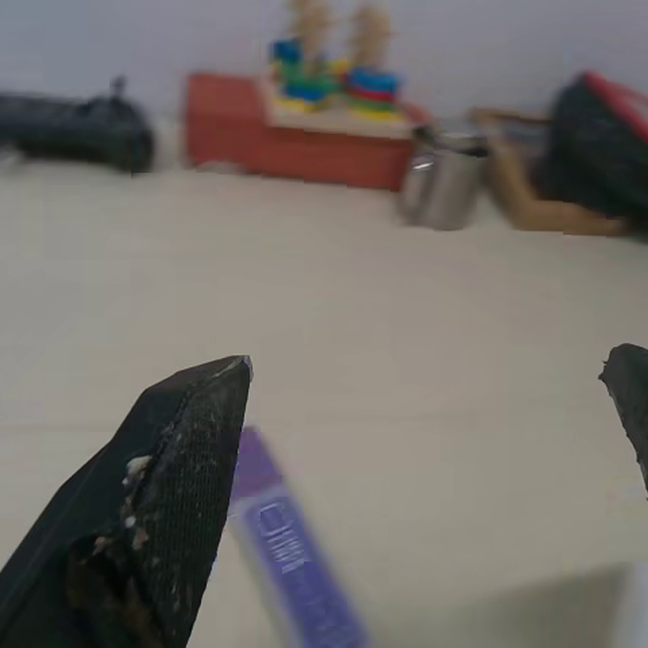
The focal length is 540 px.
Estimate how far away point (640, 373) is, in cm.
9.3
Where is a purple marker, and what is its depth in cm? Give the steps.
Location: (316, 614)
Opposite edges: (255, 564), (311, 534)
Size in pixels = √((311 − 255)² + (564 − 534)²) = 64 px
True size ≈ 2.5 cm
Depth = focal length × true size ÷ size in pixels = 540 × 2.5 ÷ 64 = 21.1 cm
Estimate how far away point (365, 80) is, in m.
0.473
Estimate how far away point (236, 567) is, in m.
0.210
